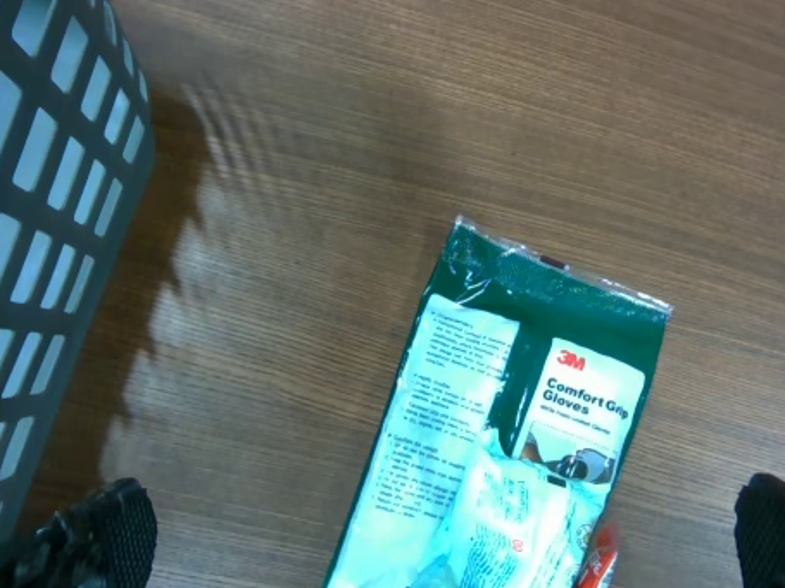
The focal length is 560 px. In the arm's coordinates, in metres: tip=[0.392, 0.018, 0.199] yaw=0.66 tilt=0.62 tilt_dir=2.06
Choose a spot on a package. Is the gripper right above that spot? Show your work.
Package: pixel (527, 368)
Where the gripper would land: (396, 432)
Offset right in the image ≈ 0.068 m
Offset up in the image ≈ 0.034 m
Image right, in the arm's axes = (cos(yaw), sin(yaw)) = (cos(0.66), sin(0.66)) = (0.790, 0.613)
Image up, in the arm's axes = (-sin(yaw), cos(yaw)) = (-0.613, 0.790)
Move = offset right · image right + offset up · image up = 0.068 · (0.790, 0.613) + 0.034 · (-0.613, 0.790) = (0.033, 0.069) m
New position = tip + move = (0.392, 0.018) + (0.033, 0.069) = (0.425, 0.087) m
Length of the move = √(0.033² + 0.069²) = 0.076 m
Lined up (within 0.02 m)? 0.076 ≥ 0.02, so no
